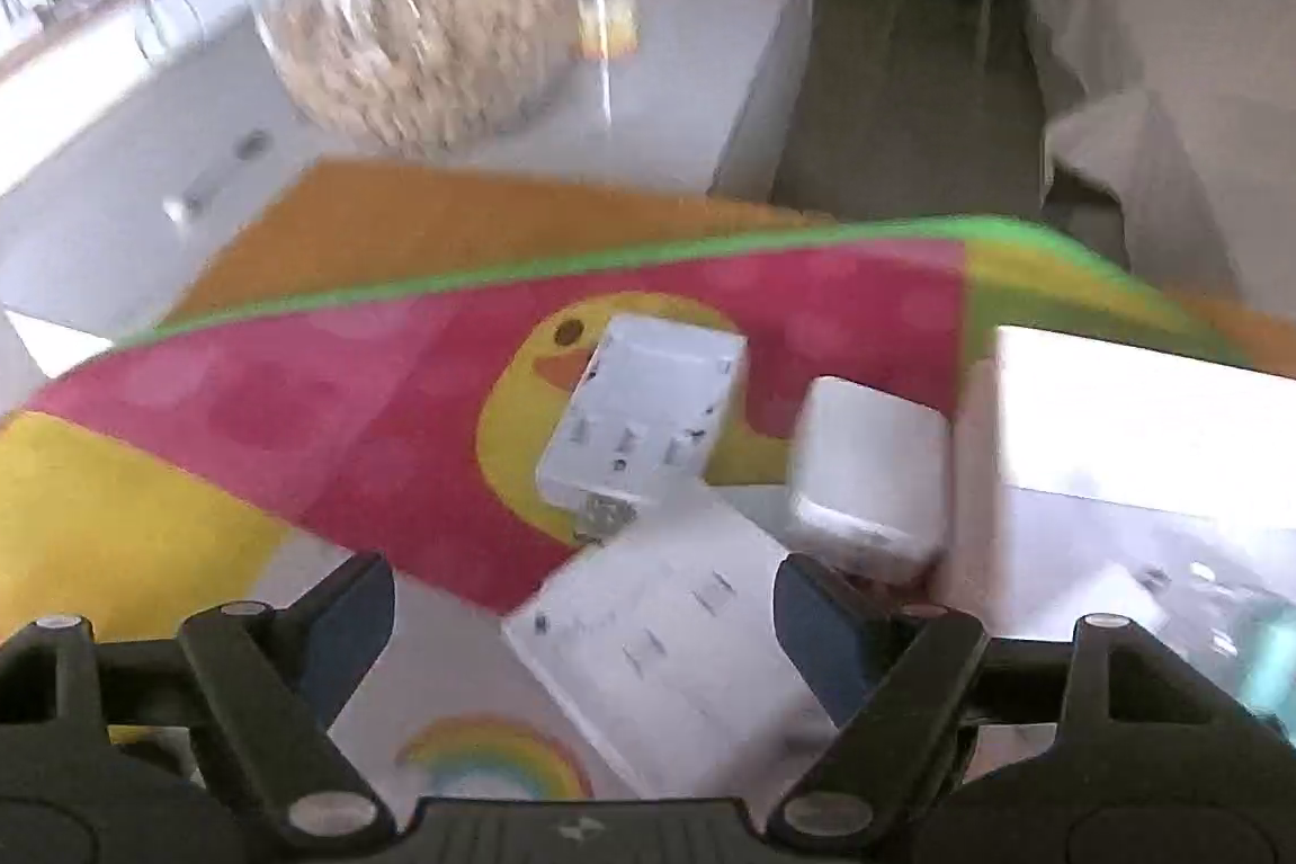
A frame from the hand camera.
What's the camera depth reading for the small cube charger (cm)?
Looks like 22.0 cm.

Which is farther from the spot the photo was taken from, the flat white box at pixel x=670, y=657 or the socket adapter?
The more distant is the socket adapter.

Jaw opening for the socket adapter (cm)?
roughly 4.8 cm

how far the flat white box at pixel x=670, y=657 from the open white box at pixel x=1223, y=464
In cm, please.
Straight line: 17.7 cm.

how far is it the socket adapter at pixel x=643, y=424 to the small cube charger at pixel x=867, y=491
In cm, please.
7.2 cm

